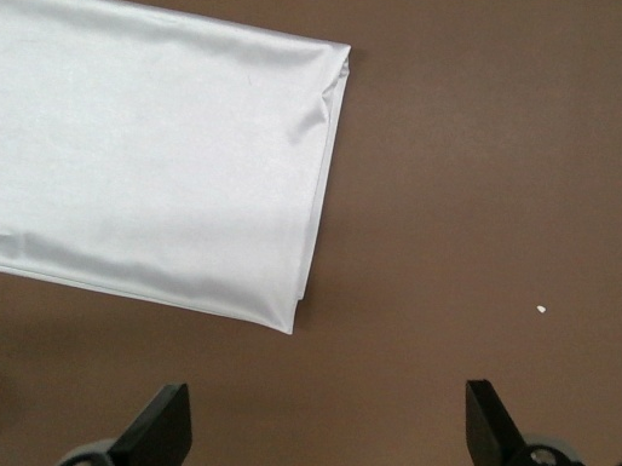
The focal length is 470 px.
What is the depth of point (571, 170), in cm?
55.5
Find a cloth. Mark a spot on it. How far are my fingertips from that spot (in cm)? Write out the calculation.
Where the fingertips would meet: pixel (329, 386), depth ≈ 16.4 cm
Cloth: pixel (151, 144), depth ≈ 55.9 cm
Forward = object depth - fingertip depth = 55.9 - 16.4 = 39.5 cm
Right of the fingertips ≈ -23.9 cm
Down from the fingertips ≈ -14.6 cm
Total distance = sqrt(forward^2 + right^2 + down^2) = sqrt(39.5^2 + (-23.9)^2 + (-14.6)^2) = 48.4 cm
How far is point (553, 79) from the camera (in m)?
0.546
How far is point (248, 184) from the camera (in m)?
0.560
